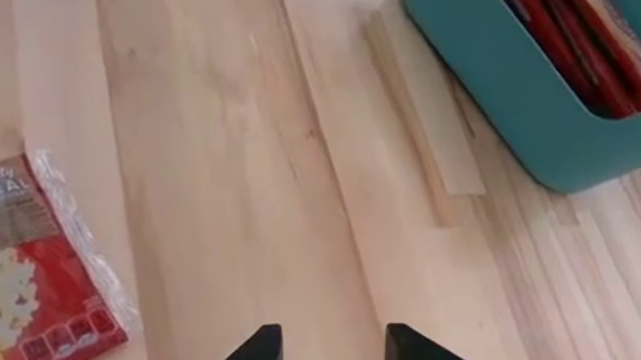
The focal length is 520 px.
<question>tcp to the teal basket at <576, 148> along the approach axis, how far
Measure in centimetres. No need to be exact. Leave out the unit.</question>
<answer>29</answer>
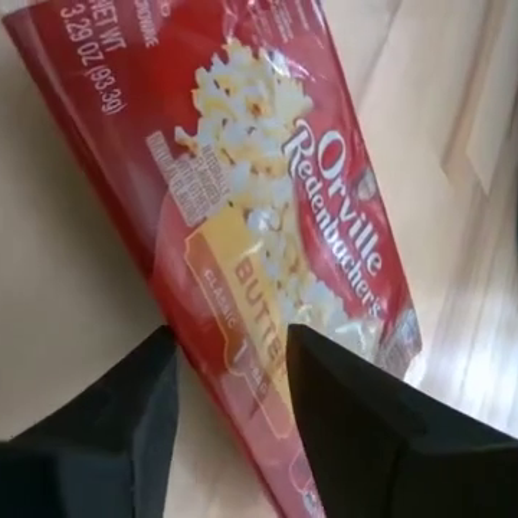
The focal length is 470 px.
<question>tcp to the red popcorn bag at <192, 85> along the approach axis, how far
Measure in centimetres. No need to be exact. Leave out the unit.</question>
<answer>1</answer>
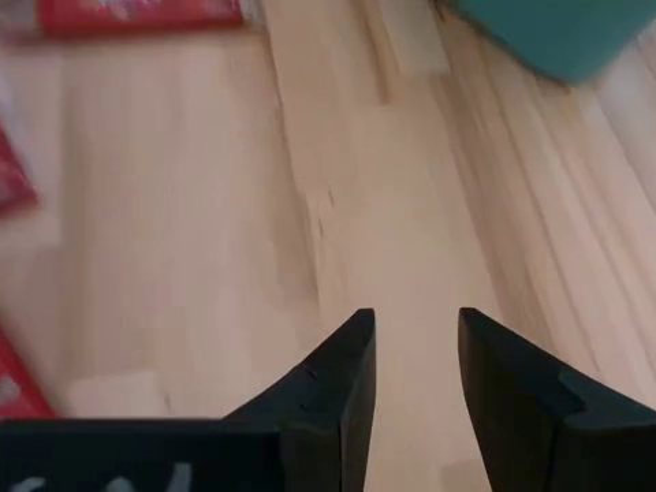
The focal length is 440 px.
<question>tcp to the teal basket at <566, 36> along the approach axis, how far
Measure in centimetres. No need to be exact. Leave out the unit.</question>
<answer>26</answer>
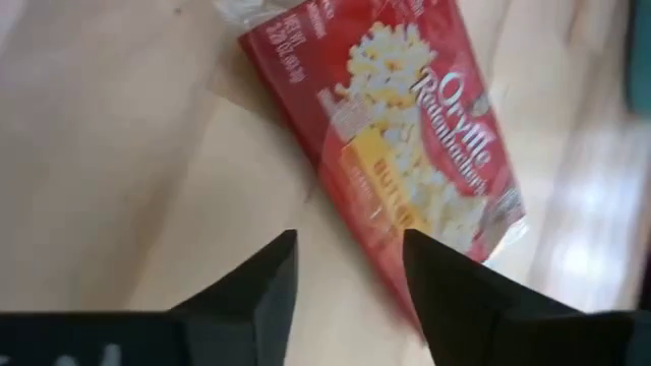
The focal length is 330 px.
<question>tcp to the red popcorn bag at <364, 62> along the approach axis, how far
Measure in centimetres. No need to be exact. Leave out the unit.</question>
<answer>4</answer>
